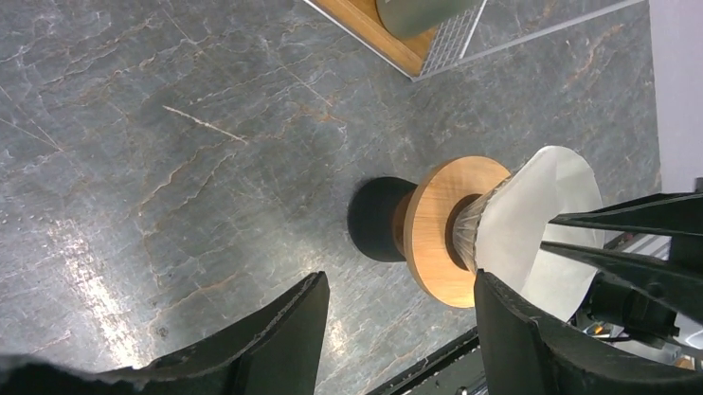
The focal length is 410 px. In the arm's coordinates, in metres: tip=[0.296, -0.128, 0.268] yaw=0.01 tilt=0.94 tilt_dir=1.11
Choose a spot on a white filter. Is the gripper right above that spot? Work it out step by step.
White filter: pixel (550, 188)
Going straight down, the gripper lands at: (250, 231)
Offset right in the image ≈ 0.136 m
Offset up in the image ≈ 0.035 m
Image right, in the arm's axes = (cos(yaw), sin(yaw)) = (cos(0.01), sin(0.01)) = (1.000, 0.010)
Image up, in the arm's axes = (-sin(yaw), cos(yaw)) = (-0.010, 1.000)
Move = offset right · image right + offset up · image up = 0.136 · (1.000, 0.010) + 0.035 · (-0.010, 1.000) = (0.136, 0.036) m
Target = tip + move = (0.296, -0.128) + (0.136, 0.036) = (0.432, -0.092) m
Length of the move = √(0.136² + 0.036²) = 0.141 m
Lined up (within 0.02 m)? 0.141 ≥ 0.02, so no
